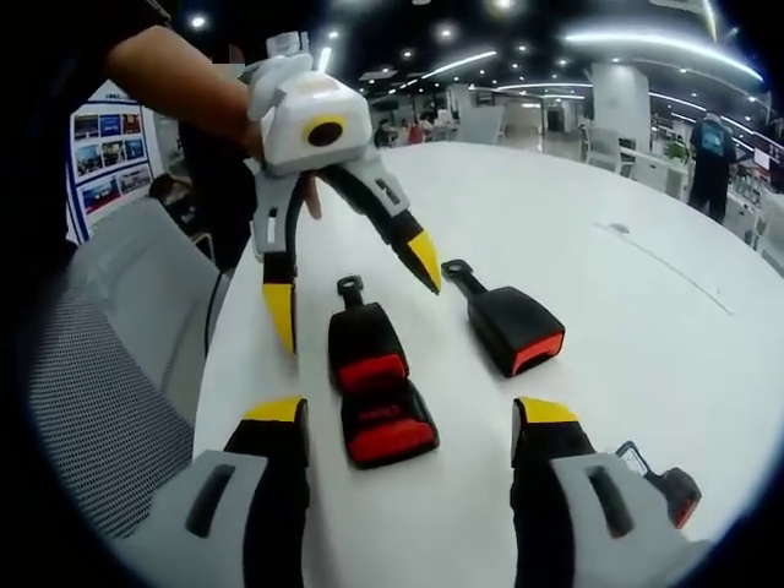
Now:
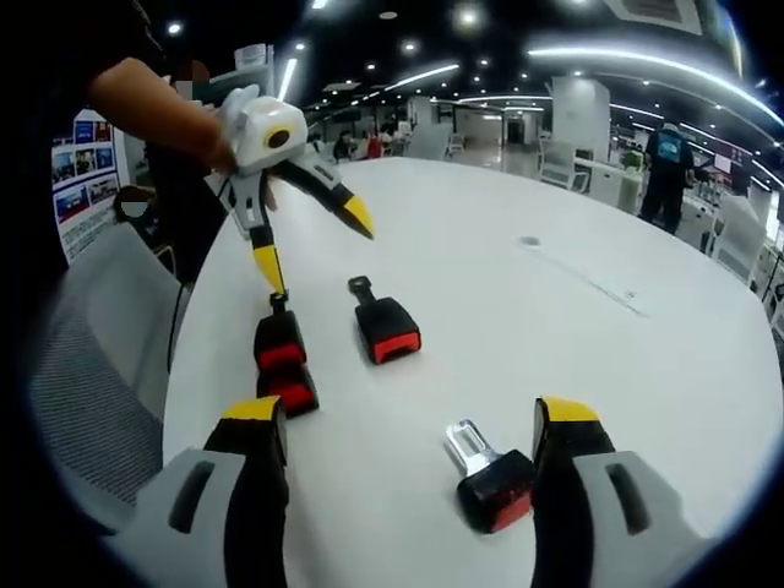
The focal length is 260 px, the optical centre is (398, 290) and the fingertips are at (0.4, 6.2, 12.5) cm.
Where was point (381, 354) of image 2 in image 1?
[519, 363]
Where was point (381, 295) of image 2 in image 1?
[494, 285]
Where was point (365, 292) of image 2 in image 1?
[466, 278]
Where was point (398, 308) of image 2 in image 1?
[531, 301]
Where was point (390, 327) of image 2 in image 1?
[529, 328]
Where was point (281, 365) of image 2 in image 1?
[376, 384]
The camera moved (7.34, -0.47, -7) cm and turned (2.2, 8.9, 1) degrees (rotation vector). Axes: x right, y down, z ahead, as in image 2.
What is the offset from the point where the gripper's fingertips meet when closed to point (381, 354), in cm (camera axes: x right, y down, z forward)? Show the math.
Match in image 1: (519, 363)
Lens distortion: too large to triangulate
Depth by eye ≈ 23.5 cm
Right of the camera = (x - centre x) * depth / focal length = (381 - 398) * 23.5 / 260 = -1.5 cm
Down from the camera = (y - centre y) * depth / focal length = (354 - 290) * 23.5 / 260 = 5.8 cm
Offset = (right, down, depth) - fingertips = (-1.5, 5.8, 23.5) - (0.4, 6.2, 12.5) = (-1.9, -0.4, 11.0) cm
Between the fingers? no
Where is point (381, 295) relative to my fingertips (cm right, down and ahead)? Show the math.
Match in image 1: (494, 285)
Lens distortion: small
Without the rotation = (494, 285) rotated by (-2.2, -8.9, -1) degrees = (450, 294)
Disparity in x = 450 - 381 = 69 px
Pixels from centre = 450 - 398 = 52 px
Depth = (focal length * move right - pixels from centre * move ahead) / disparity = (260 * 7.34 - 52 * (-7)) / 69 = (1908.4 - (-364)) / 69 = 2272.4 / 69 = 32.9 cm
Right of the camera = (x - centre x) * depth / focal length = (381 - 398) * 32.9 / 260 = -2.2 cm
Down from the camera = (y - centre y) * depth / focal length = (295 - 290) * 32.9 / 260 = 0.6 cm
Offset = (right, down, depth) - fingertips = (-2.2, 0.6, 32.9) - (0.4, 6.2, 12.5) = (-2.6, -5.6, 20.4) cm
Between the fingers? no
